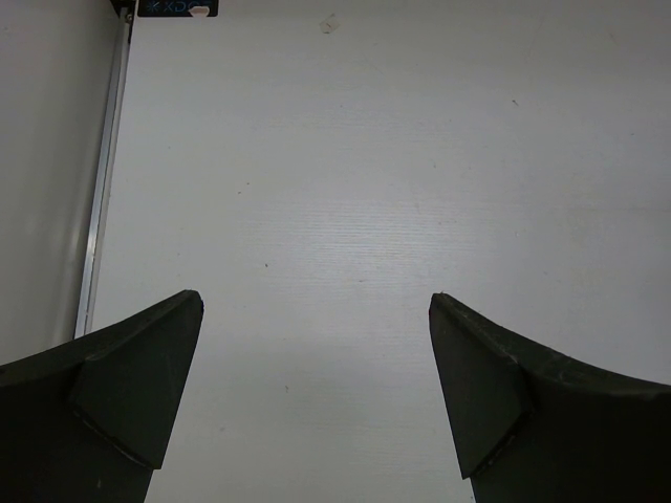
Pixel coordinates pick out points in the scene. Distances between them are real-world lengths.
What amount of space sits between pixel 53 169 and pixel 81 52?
16.4 centimetres

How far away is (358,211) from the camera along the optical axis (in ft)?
1.601

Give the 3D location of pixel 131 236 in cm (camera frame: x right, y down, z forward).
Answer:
(-23.2, -2.3, 48.4)

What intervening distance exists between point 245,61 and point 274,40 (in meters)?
0.048

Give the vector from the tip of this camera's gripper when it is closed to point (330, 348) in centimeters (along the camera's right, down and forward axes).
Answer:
(0.9, 8.5, 30.2)

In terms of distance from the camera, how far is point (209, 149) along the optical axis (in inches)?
20.02

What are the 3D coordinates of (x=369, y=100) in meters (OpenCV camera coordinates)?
(0.053, -0.198, 0.523)

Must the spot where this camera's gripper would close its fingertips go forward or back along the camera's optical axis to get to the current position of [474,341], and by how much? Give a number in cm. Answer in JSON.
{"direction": "back", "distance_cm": 4.7}

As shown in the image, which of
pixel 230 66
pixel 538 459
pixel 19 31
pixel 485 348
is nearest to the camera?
pixel 538 459

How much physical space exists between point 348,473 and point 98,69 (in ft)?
1.948

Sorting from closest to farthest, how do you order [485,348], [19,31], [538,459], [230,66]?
[538,459], [485,348], [19,31], [230,66]

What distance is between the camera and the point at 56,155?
0.474 metres

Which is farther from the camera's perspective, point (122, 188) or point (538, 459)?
point (122, 188)

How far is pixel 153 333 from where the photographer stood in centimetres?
11.2

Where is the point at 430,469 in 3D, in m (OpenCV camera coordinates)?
(0.106, 0.222, 0.422)

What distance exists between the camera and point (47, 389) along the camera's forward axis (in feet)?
0.235

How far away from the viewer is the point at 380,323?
0.457 m

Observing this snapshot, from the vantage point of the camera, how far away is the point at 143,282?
1.545 ft

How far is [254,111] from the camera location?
52.0 centimetres

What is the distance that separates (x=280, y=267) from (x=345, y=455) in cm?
21.2

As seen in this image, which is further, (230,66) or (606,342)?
(230,66)

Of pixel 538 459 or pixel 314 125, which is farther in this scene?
pixel 314 125

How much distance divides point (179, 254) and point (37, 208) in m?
0.158

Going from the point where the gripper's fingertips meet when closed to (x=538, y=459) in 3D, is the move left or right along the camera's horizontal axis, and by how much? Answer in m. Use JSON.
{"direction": "right", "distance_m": 0.043}

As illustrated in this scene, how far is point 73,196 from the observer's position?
0.504 metres

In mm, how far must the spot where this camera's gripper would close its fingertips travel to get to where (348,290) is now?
319

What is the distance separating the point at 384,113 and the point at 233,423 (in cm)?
40.5
